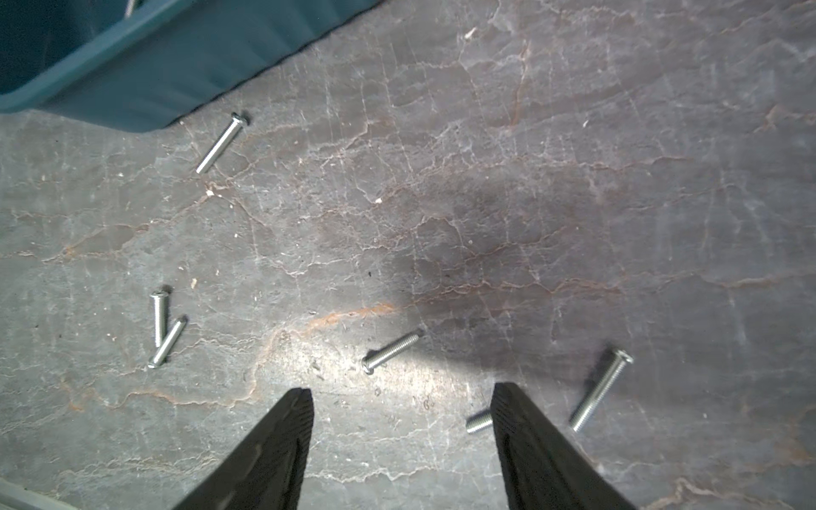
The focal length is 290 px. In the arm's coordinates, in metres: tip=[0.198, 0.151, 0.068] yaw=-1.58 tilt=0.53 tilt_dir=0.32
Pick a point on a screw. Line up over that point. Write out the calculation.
Screw: at (590, 402)
Spot straight below the gripper: (424, 352)
Gap right in the picture ~ 0.081 m
Gap up in the picture ~ -0.017 m
Picture right, in the arm's axes = (cos(yaw), sin(yaw)) = (cos(-1.58), sin(-1.58)) = (-0.009, -1.000)
Picture up, in the arm's axes = (-sin(yaw), cos(yaw)) = (1.000, -0.009)
Move = gap right * picture right + gap up * picture up = 0.081 * (-0.009, -1.000) + (-0.017) * (1.000, -0.009) = (-0.018, -0.081) m
Goal = tip + move = (0.198, 0.151) + (-0.018, -0.081) = (0.180, 0.070) m
Distance to move = sqrt((-0.018)**2 + (-0.081)**2) = 0.083 m
Lined up before moving (within 0.02 m)? 0.083 >= 0.02, so no
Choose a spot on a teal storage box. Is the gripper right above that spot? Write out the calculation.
Teal storage box: at (92, 66)
Spot straight below the gripper: (424, 352)
Gap right in the picture ~ -0.130 m
Gap up in the picture ~ 0.118 m
Picture right, in the arm's axes = (cos(yaw), sin(yaw)) = (cos(-1.58), sin(-1.58)) = (-0.009, -1.000)
Picture up, in the arm's axes = (-sin(yaw), cos(yaw)) = (1.000, -0.009)
Move = gap right * picture right + gap up * picture up = -0.130 * (-0.009, -1.000) + 0.118 * (1.000, -0.009) = (0.119, 0.129) m
Goal = tip + move = (0.198, 0.151) + (0.119, 0.129) = (0.317, 0.280) m
Distance to move = sqrt(0.119**2 + 0.129**2) = 0.176 m
Lined up (within 0.02 m)? 0.176 >= 0.02, so no
